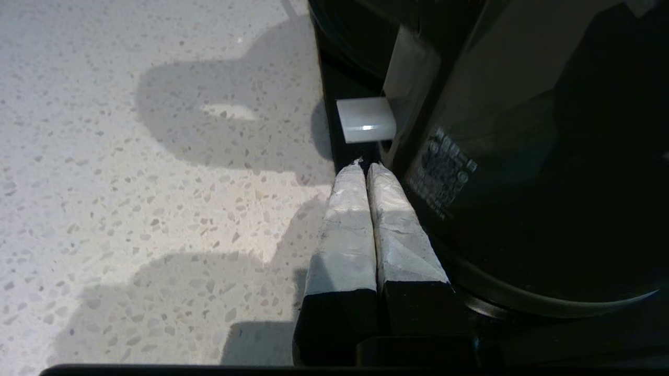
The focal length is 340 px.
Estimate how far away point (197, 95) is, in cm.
20.3
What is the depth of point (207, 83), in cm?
20.9
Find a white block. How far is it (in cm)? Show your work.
Location: (366, 120)
Endpoints: (340, 122), (394, 118)
Size in pixels = √((394 − 340)² + (122 − 118)²) = 54 px
Physical size ≈ 2.0 cm
Distance from the camera = focal length × physical size ÷ size in pixels = 340 × 2.0 ÷ 54 = 12.6 cm
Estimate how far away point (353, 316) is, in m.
0.074
